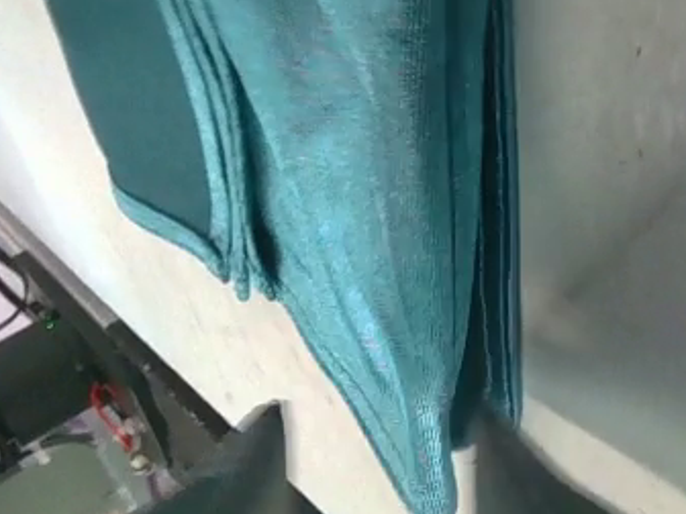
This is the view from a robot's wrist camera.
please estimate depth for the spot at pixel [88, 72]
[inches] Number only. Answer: 9.4
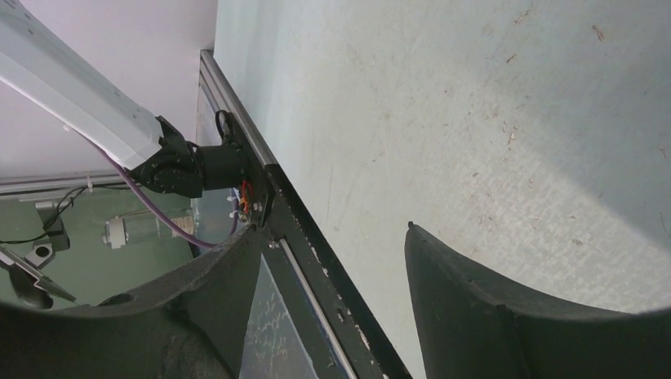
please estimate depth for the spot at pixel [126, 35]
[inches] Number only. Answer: 24.1
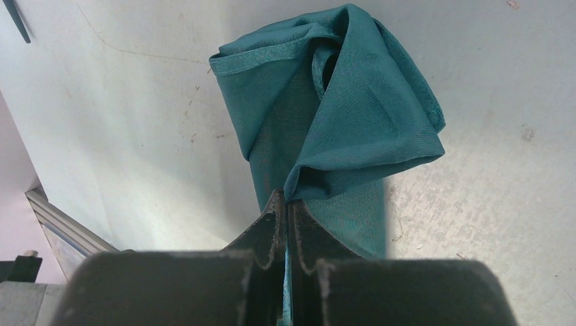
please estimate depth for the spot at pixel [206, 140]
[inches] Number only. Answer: 9.0
